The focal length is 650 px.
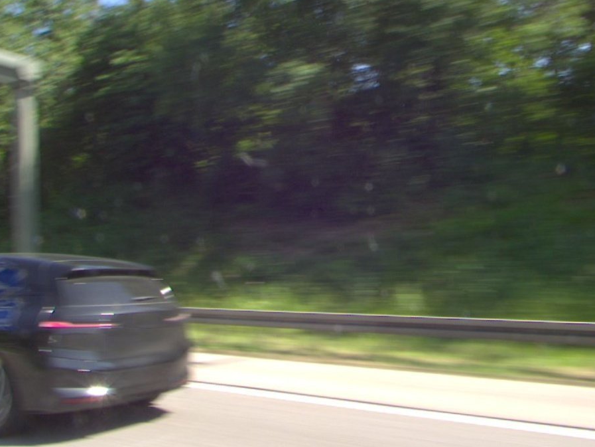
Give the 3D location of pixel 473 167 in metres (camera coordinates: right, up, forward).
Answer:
(5.27, 1.59, 19.48)

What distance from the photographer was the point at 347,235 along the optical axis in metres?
19.4

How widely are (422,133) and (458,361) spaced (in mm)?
12253

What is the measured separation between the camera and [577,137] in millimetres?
19797

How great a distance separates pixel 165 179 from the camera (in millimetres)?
25489

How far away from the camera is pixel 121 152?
27543 mm

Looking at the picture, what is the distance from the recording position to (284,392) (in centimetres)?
816

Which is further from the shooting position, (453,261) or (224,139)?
(224,139)

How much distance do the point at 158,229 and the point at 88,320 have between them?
1846cm

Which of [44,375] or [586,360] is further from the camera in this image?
[586,360]

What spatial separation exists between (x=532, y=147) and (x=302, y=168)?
23.8 feet

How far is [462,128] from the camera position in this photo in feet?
75.2

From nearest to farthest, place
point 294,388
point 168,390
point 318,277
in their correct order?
point 168,390, point 294,388, point 318,277

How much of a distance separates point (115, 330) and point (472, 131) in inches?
689

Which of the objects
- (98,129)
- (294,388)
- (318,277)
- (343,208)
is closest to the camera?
(294,388)

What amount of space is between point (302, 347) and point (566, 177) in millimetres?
9916

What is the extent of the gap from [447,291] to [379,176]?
619 cm

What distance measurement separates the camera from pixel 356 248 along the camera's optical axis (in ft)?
60.4

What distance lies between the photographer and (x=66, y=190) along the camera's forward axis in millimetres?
29952

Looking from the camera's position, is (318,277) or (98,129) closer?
(318,277)

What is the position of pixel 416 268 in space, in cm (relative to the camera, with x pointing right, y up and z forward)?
(297, -107, 1612)

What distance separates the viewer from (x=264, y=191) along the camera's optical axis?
22.0 meters

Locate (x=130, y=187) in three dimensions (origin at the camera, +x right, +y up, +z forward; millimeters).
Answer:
(-6883, 1386, 27234)
